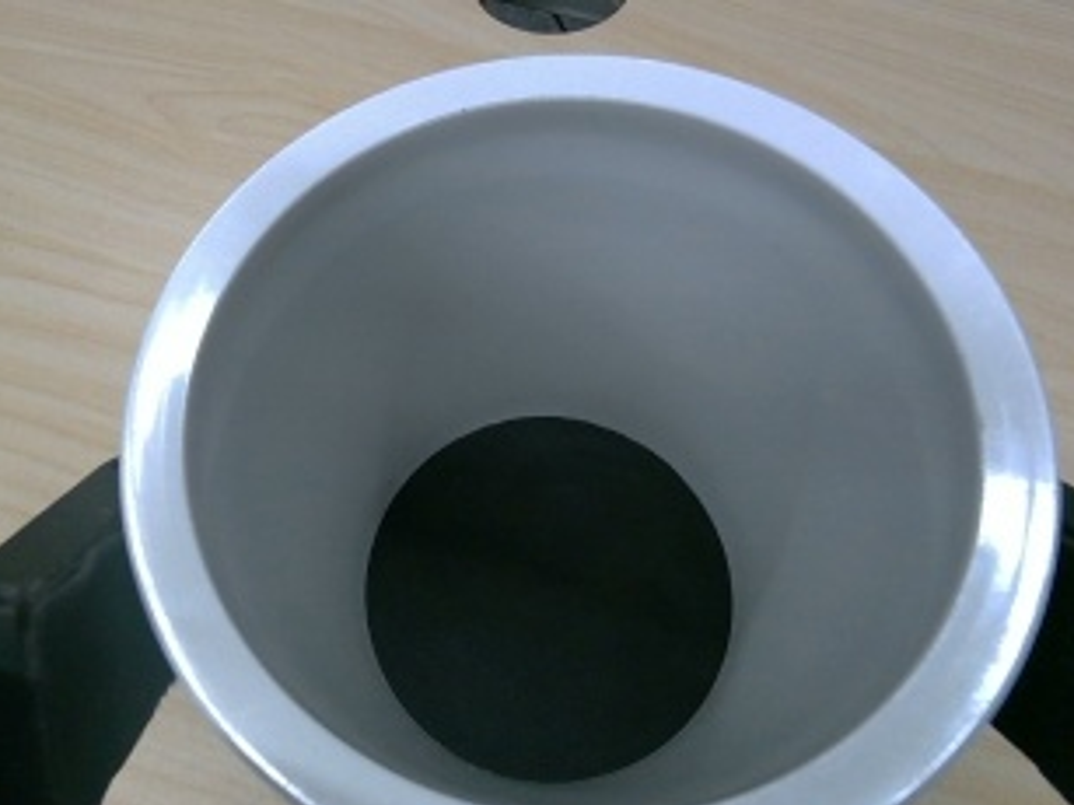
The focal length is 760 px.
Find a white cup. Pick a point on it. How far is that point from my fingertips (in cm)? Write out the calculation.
Where the fingertips would meet: at (545, 463), depth ≈ 11.2 cm
White cup: at (564, 236), depth ≈ 9.2 cm
Ahead = object depth - fingertip depth = 9.2 - 11.2 = -2.0 cm
Right of the fingertips ≈ 0.1 cm
Down from the fingertips ≈ -2.9 cm
Straight-line distance = √(ahead² + right² + down²) = √((-2.0)² + 0.1² + (-2.9)²) = 3.5 cm
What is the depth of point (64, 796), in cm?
6.4
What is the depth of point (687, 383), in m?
0.104
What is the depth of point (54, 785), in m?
0.062
